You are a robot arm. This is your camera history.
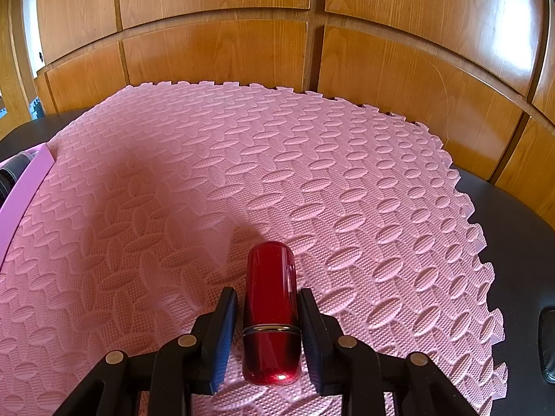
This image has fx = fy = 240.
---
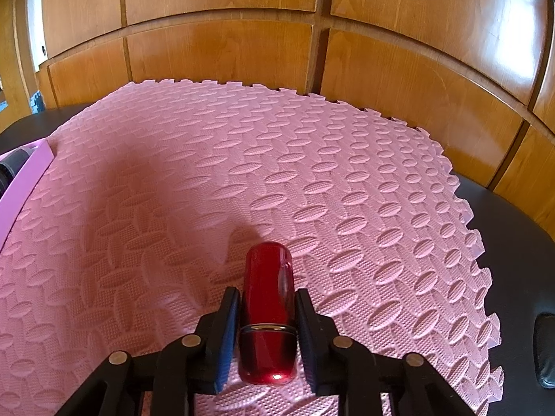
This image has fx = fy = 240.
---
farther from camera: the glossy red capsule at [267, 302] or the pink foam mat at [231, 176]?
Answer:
the pink foam mat
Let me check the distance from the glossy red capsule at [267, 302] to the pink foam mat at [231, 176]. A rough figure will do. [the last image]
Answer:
around 123 millimeters
